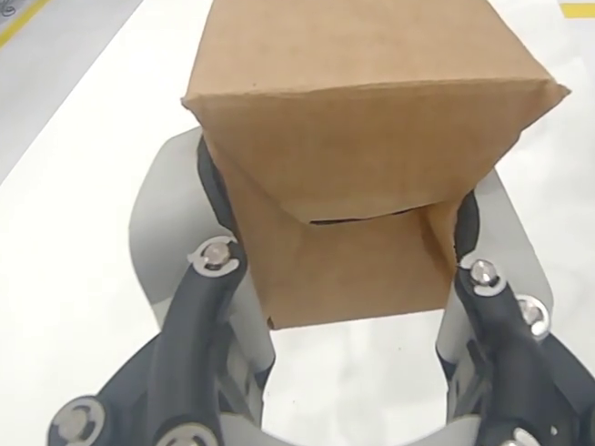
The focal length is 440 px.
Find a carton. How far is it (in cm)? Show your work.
Position in the image: (360, 64)
Edge pixels: (211, 151), (521, 136)
Apparent size = sqrt((521 - 211)^2 + (151 - 136)^2) = 310 px
True size ≈ 6.7 cm
Depth = focal length * true size / apparent size = 440 * 6.7 / 310 = 9.5 cm
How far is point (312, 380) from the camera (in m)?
0.282
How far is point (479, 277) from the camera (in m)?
0.087
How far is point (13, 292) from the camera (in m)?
0.343
